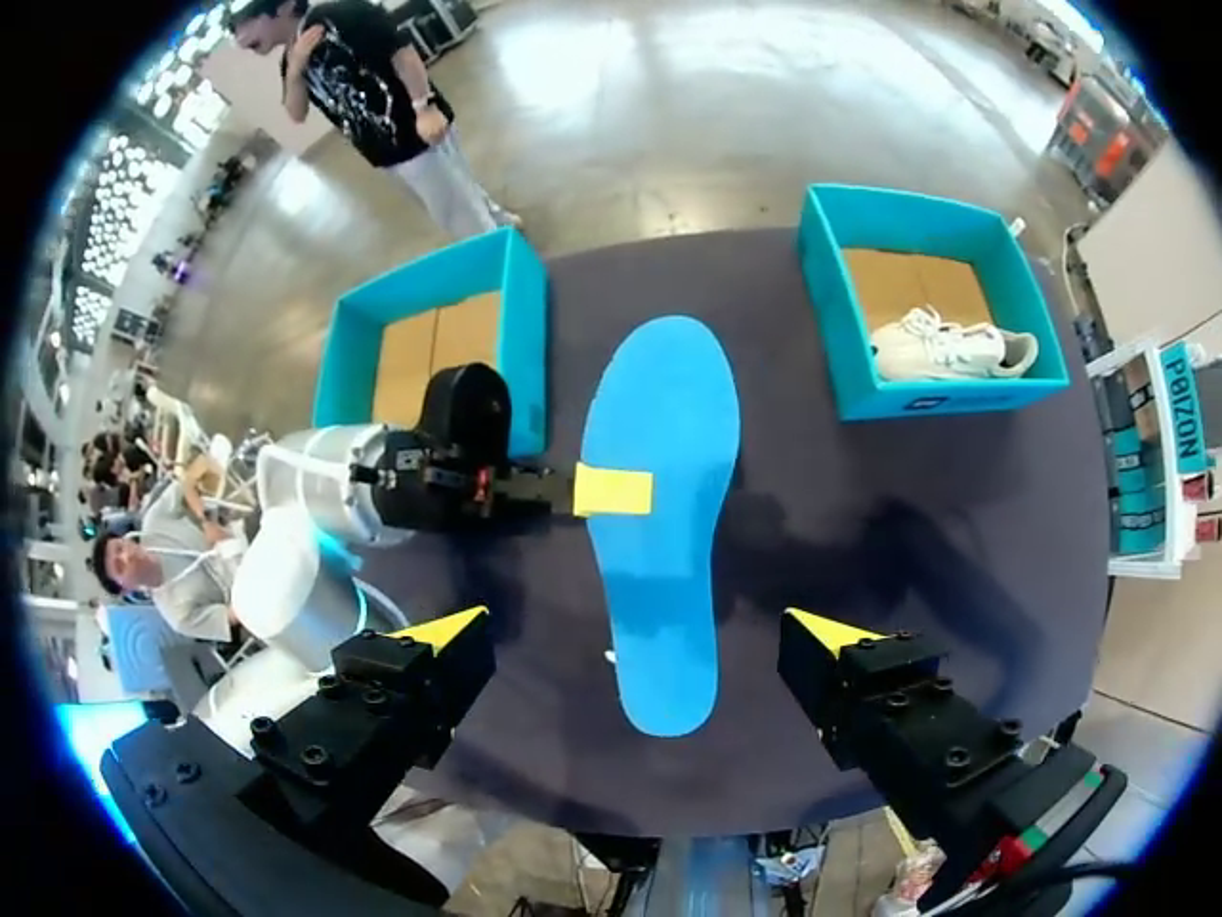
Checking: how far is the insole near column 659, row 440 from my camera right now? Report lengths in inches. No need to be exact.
9 inches from the camera.
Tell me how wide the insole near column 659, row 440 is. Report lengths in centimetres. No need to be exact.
It's about 7 centimetres across.
